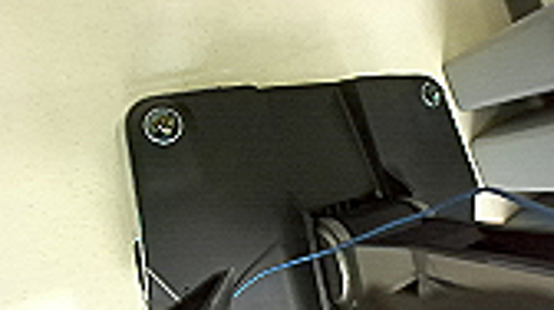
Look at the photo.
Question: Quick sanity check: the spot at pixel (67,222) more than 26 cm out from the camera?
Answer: yes

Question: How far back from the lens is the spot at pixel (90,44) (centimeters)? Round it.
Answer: 69 cm

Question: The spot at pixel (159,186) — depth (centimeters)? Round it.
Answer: 42 cm

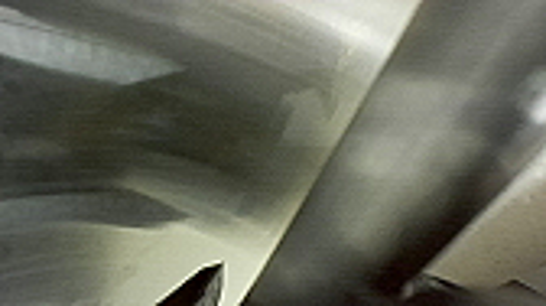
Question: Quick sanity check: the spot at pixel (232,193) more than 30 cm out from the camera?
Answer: no

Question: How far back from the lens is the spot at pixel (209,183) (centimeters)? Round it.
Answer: 13 cm

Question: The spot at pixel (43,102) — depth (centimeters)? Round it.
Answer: 8 cm

